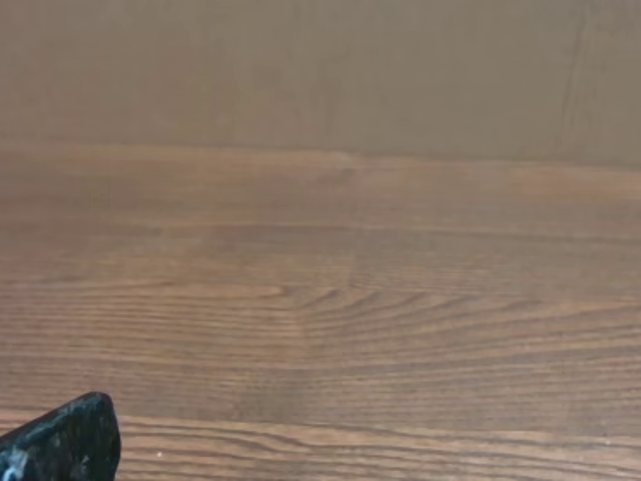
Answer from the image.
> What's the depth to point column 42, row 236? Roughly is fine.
49 centimetres
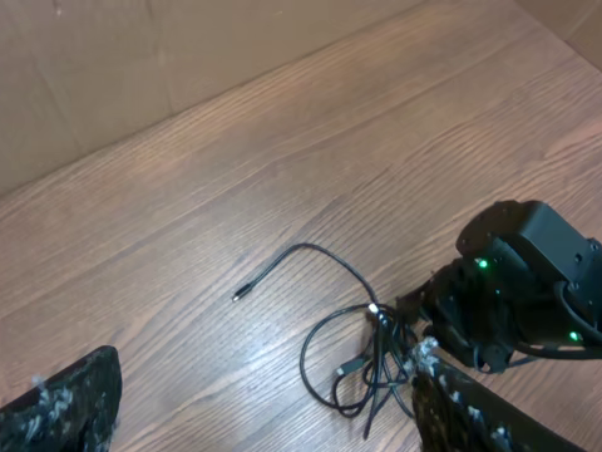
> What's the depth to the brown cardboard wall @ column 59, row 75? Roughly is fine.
46 centimetres
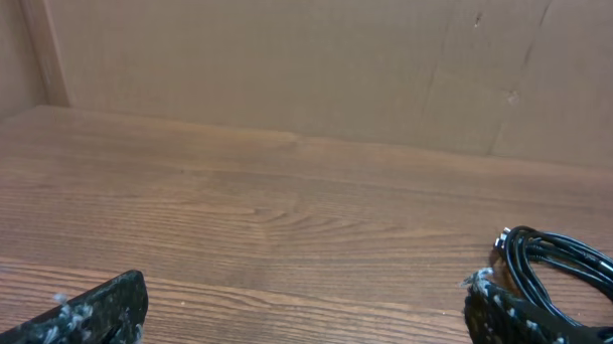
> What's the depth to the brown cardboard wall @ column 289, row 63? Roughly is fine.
57 centimetres
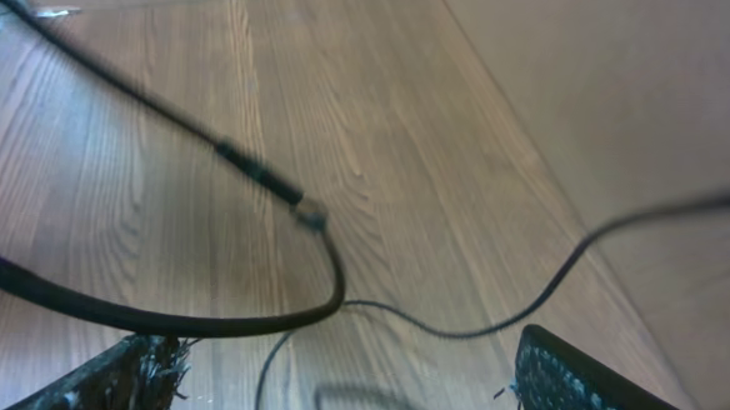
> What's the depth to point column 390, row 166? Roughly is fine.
55 centimetres
